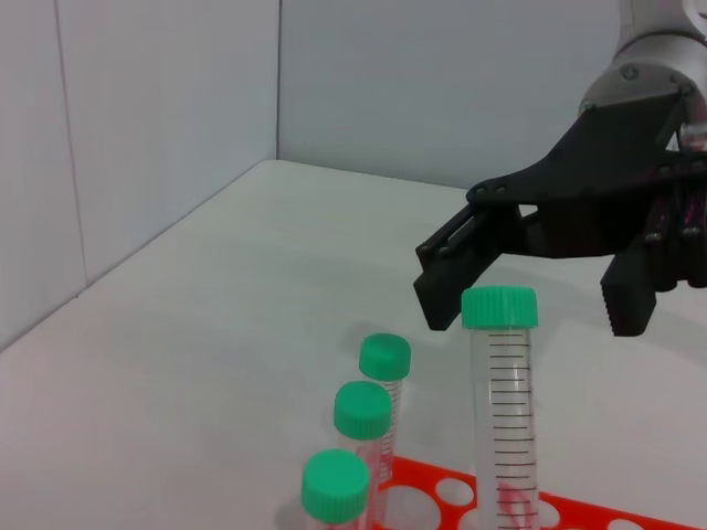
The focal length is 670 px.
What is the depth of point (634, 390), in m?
0.465
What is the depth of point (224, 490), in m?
0.355
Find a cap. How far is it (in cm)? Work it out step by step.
Pixel: (335, 477)
Edges: (302, 482), (366, 490)
Span in pixels = sqrt((366 - 302)**2 + (490 - 482)**2) = 64 px
Physical span ~ 2.0 cm
Depth = focal length * physical span / span in pixels = 670 * 2.0 / 64 = 20.9 cm
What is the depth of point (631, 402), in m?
0.453
